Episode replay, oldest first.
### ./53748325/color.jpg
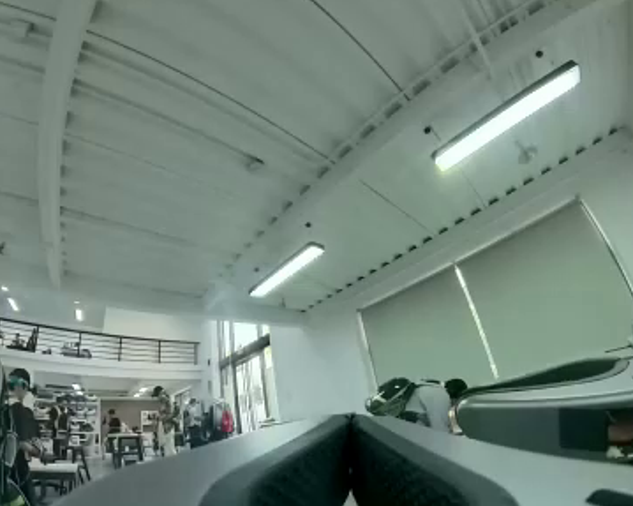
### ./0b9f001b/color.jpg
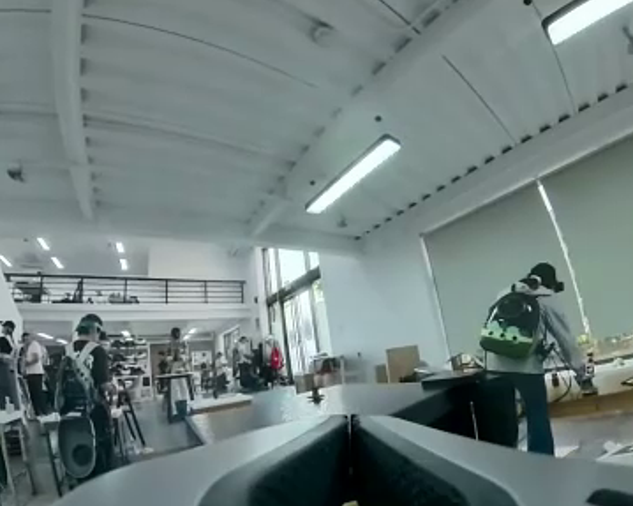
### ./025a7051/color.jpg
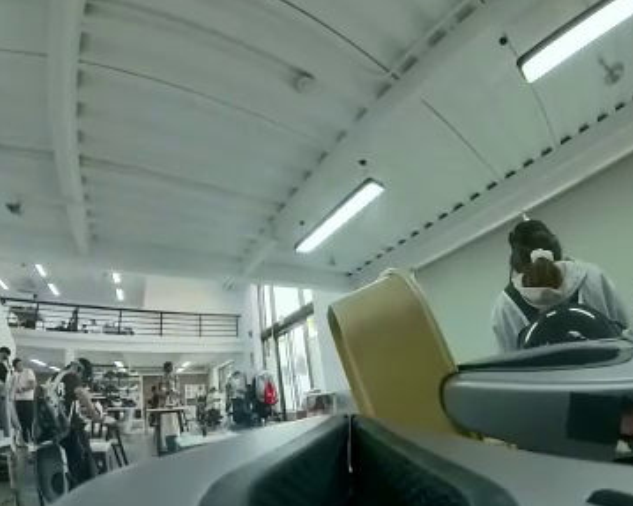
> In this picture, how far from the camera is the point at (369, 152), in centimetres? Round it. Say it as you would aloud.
Two hundred thirty-three centimetres
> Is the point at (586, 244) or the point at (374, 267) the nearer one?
The point at (586, 244)
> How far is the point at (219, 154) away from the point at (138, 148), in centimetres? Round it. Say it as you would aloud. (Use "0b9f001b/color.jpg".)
Seventy-four centimetres
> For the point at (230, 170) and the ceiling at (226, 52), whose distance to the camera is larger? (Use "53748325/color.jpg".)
The point at (230, 170)
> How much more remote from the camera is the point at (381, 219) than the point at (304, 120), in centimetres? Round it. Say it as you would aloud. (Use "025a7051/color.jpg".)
One hundred thirty-four centimetres
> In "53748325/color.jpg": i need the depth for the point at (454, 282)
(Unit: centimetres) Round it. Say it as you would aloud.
Three hundred forty-four centimetres
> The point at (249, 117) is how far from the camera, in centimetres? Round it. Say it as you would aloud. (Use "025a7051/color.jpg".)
One hundred ninety-one centimetres
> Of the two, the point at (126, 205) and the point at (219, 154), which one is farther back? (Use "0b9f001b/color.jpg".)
The point at (126, 205)
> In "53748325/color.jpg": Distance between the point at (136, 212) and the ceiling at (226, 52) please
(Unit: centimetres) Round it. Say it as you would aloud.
One hundred sixty-five centimetres
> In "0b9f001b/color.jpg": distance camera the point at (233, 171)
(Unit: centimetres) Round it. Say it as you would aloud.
Two hundred seventy-four centimetres
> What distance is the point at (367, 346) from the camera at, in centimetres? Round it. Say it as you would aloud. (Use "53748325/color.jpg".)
Four hundred thirteen centimetres
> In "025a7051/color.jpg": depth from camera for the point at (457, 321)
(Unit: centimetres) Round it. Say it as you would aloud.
Three hundred twenty-five centimetres
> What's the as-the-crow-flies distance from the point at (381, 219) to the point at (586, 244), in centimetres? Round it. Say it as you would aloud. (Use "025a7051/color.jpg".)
Two hundred forty-eight centimetres
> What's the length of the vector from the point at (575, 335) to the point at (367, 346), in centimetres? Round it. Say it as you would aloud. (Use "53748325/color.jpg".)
Three hundred centimetres
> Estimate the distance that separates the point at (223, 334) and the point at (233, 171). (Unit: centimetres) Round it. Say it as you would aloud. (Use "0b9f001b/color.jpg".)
Three hundred twenty-one centimetres
